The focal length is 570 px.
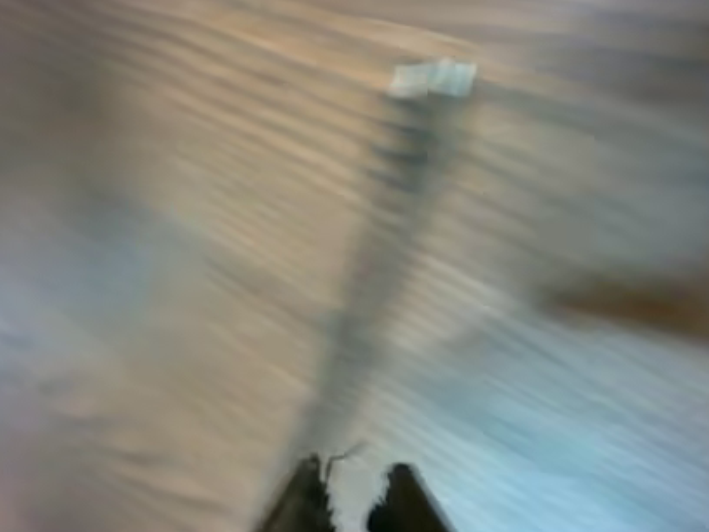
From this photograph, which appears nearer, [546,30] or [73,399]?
[546,30]

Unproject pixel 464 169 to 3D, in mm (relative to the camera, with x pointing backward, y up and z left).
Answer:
(-127, 22, -25)

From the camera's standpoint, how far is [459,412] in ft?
0.454

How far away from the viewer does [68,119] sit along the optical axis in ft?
0.686

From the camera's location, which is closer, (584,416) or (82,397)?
(584,416)

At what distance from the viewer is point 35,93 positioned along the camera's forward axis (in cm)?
21.8

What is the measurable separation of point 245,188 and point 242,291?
0.032 meters

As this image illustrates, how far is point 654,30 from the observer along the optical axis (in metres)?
0.101

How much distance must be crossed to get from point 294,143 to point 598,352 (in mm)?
92

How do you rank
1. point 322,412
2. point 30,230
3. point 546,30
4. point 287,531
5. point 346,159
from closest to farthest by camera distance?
point 287,531, point 546,30, point 346,159, point 322,412, point 30,230

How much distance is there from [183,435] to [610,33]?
0.600 feet

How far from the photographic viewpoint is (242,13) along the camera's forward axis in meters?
0.154

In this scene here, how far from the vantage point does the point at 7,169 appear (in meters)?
0.241

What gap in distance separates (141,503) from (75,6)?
0.623ft

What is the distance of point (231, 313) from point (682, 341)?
125 mm

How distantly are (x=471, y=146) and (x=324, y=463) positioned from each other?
0.102 m

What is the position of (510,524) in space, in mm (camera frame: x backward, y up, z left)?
(-136, -64, -39)

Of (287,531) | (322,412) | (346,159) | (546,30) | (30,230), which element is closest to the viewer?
(287,531)

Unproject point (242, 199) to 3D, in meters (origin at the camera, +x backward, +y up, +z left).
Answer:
(-0.167, 0.020, 0.033)

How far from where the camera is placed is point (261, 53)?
15.3cm

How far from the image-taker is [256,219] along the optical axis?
166 mm

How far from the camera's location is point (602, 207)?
0.366 ft

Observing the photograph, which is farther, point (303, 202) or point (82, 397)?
point (82, 397)
